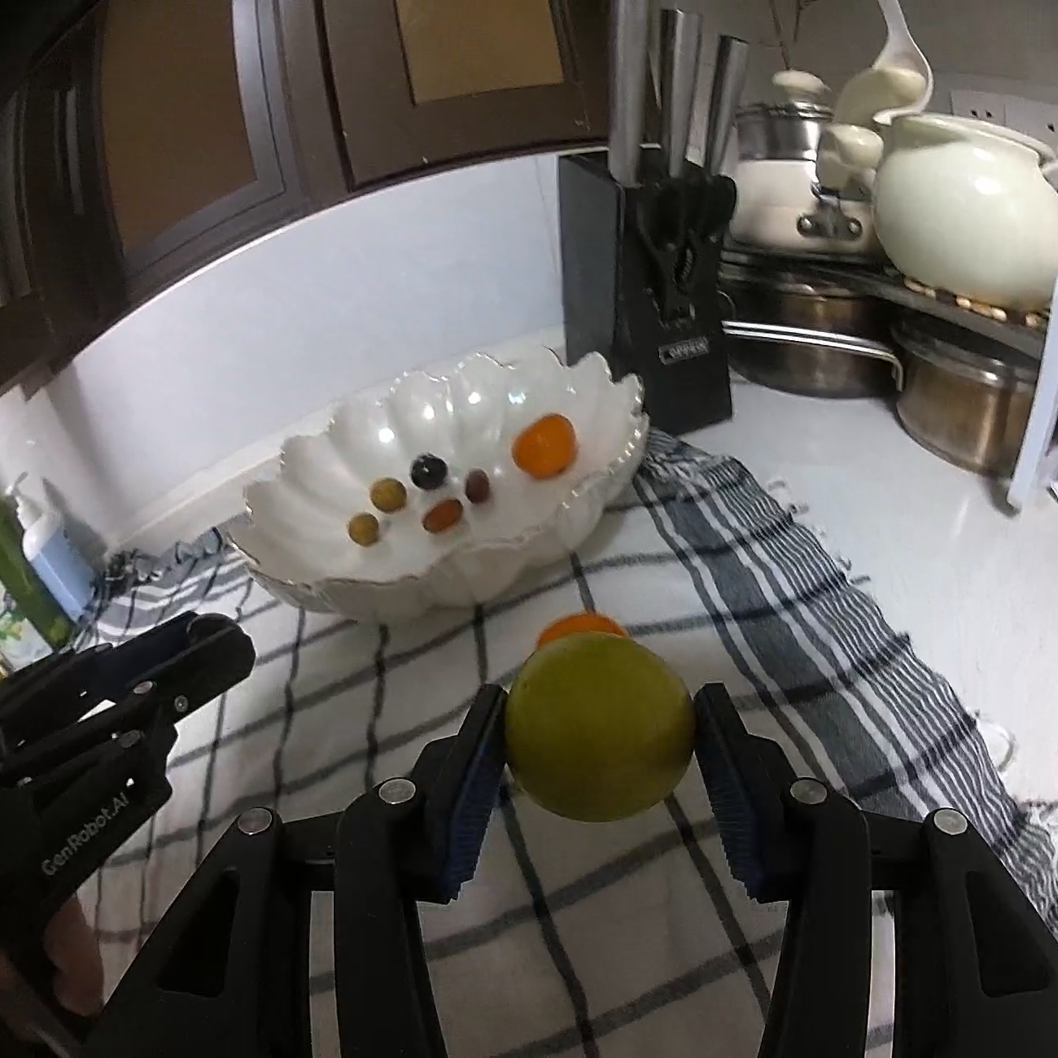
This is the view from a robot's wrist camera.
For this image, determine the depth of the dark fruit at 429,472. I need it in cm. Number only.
35.2

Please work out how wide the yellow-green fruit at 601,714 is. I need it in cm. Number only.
4.2

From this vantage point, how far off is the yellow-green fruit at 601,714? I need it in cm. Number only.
10.1

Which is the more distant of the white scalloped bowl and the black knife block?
white scalloped bowl

